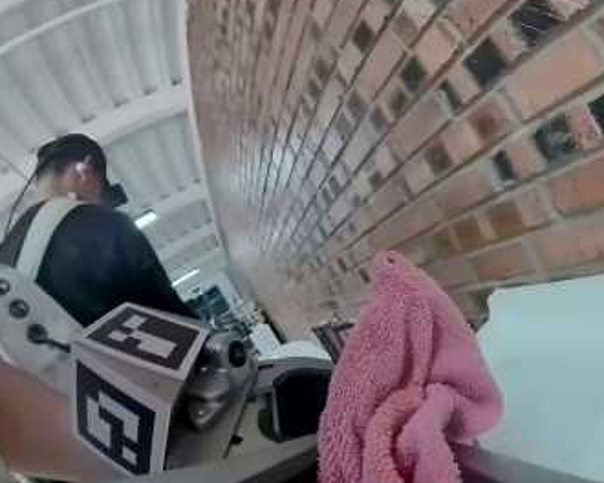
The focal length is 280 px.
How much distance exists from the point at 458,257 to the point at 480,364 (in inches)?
15.63

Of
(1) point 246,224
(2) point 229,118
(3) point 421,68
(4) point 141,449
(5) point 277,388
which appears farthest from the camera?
(1) point 246,224

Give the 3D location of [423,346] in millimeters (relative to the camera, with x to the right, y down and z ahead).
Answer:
(43, 38, 88)

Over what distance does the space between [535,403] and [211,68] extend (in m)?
1.569

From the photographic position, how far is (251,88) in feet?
3.049

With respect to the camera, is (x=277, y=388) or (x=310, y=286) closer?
(x=277, y=388)

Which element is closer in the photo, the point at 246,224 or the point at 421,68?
the point at 421,68

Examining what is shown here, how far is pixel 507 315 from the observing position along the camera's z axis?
0.325m

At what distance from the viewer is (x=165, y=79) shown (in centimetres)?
213.1

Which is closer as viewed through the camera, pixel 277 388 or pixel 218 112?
pixel 277 388

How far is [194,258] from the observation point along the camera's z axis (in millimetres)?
4073

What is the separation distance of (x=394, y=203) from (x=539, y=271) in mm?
302

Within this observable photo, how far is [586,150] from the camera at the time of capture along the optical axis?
195 mm

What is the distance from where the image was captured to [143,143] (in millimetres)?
2619

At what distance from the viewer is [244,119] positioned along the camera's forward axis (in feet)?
3.650

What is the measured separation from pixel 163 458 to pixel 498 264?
453 mm

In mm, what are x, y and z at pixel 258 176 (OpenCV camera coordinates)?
(-190, -284, 1253)

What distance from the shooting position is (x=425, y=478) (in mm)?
54

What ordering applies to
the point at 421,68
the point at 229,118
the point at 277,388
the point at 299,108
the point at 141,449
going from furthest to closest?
the point at 229,118
the point at 299,108
the point at 421,68
the point at 277,388
the point at 141,449

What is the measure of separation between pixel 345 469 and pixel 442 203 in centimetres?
43.8

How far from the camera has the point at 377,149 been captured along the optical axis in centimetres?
51.2

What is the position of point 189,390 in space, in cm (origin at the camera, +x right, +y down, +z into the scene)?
(-6.6, 7.9, 14.0)

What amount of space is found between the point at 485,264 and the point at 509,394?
0.224 m
